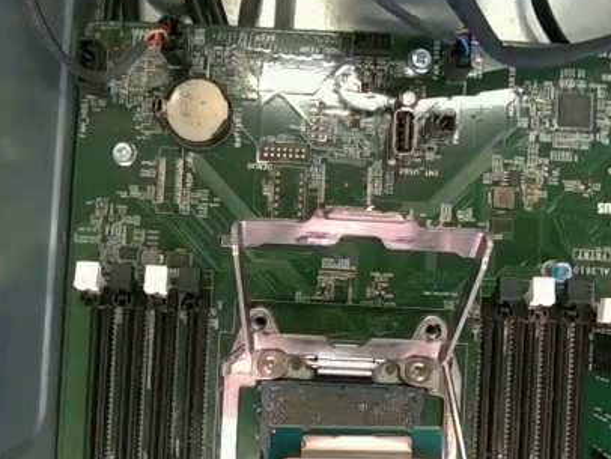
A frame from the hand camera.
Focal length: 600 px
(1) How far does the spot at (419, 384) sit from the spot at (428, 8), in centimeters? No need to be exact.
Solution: ~13 cm
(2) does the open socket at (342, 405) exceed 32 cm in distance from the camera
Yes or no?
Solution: no
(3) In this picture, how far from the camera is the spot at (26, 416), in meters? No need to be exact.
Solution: Roughly 0.17 m.
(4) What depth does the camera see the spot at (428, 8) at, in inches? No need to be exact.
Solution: It's 8 in away.
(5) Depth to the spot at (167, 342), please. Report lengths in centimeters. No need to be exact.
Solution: Around 19 cm.
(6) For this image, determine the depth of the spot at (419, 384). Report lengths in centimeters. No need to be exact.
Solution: It's 19 cm away.
